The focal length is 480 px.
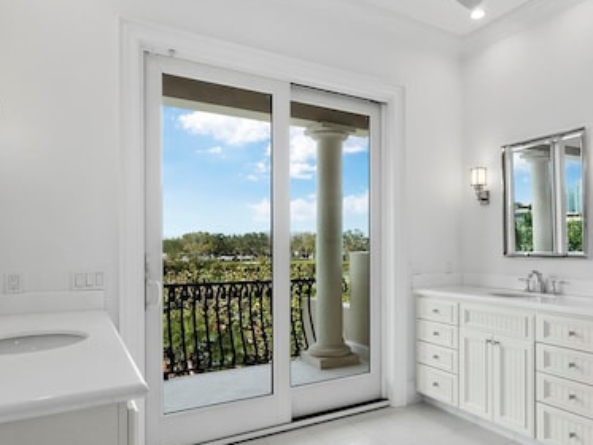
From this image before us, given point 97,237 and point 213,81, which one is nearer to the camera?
point 97,237

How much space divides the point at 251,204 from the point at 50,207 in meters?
1.16

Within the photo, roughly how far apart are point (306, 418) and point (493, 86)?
2.96 metres

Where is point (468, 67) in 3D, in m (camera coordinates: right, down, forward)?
(1.50, -1.34, 4.02)

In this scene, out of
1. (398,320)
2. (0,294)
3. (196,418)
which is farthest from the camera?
(398,320)

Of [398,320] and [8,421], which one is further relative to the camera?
[398,320]

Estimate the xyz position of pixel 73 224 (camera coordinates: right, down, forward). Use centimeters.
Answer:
(-115, 2, 268)

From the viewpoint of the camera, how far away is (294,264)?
3450 millimetres

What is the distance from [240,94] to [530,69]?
2138 mm

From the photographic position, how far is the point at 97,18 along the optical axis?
2810 mm

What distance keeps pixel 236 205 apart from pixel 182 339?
916 mm

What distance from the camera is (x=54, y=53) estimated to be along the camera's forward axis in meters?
2.69

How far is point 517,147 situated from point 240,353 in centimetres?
252

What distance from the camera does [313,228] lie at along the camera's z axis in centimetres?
355

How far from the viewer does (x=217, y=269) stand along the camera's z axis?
3213 millimetres

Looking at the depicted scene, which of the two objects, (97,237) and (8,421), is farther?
(97,237)

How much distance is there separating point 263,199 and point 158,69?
3.33 feet

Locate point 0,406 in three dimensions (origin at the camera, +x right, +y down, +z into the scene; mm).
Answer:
(-618, 391, 1086)

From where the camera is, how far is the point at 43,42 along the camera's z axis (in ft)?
8.76

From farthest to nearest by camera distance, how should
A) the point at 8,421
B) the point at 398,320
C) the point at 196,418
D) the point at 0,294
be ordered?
the point at 398,320, the point at 196,418, the point at 0,294, the point at 8,421

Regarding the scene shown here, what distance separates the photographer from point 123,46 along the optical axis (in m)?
2.84

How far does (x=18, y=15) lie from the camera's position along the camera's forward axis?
2627mm

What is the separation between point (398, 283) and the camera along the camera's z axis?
3.66 metres
